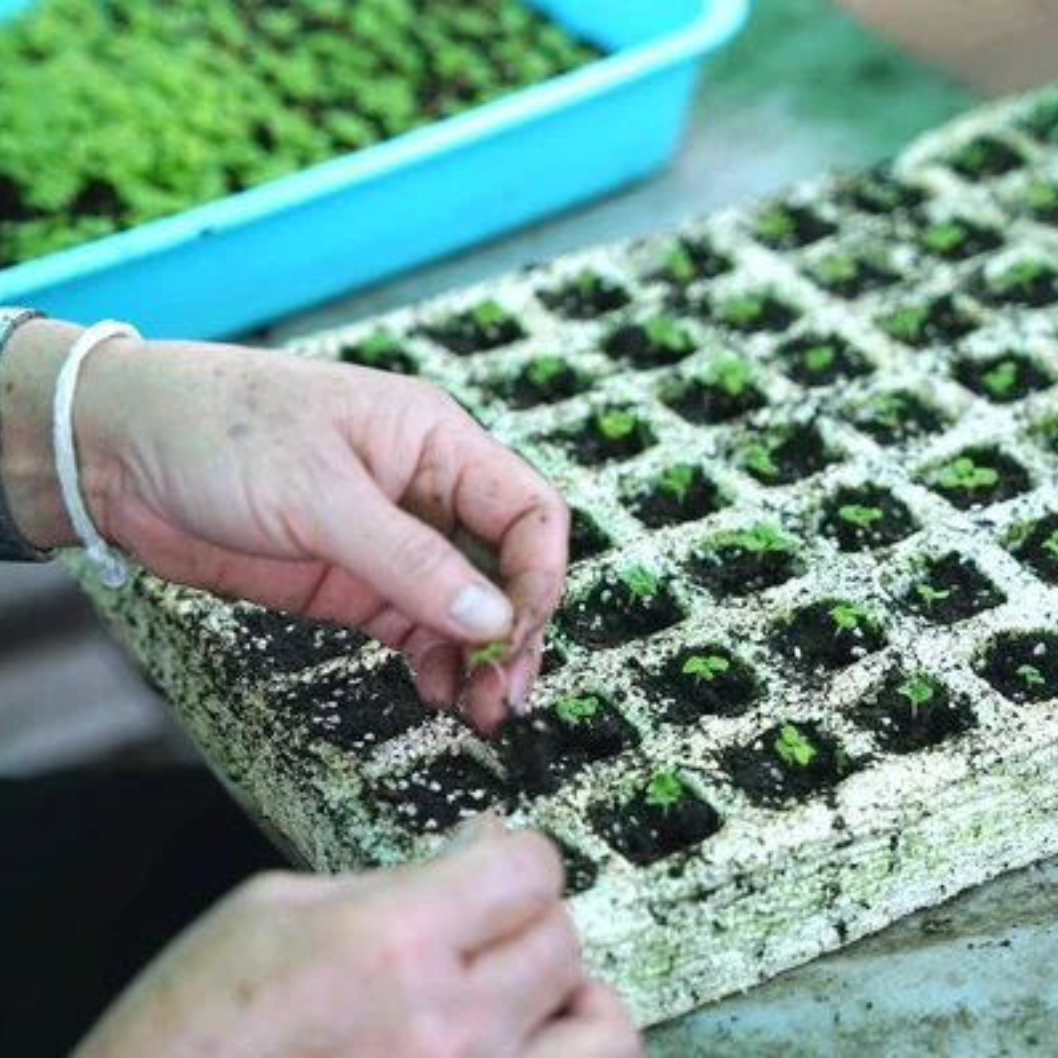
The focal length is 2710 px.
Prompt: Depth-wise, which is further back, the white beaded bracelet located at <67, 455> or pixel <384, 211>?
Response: pixel <384, 211>

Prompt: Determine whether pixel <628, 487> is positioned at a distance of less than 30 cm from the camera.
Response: no

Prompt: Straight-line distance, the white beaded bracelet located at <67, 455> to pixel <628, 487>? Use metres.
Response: 0.180 m

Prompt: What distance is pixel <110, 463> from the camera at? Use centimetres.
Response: 64.6 cm

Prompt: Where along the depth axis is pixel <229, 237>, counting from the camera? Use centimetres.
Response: 84.5 cm

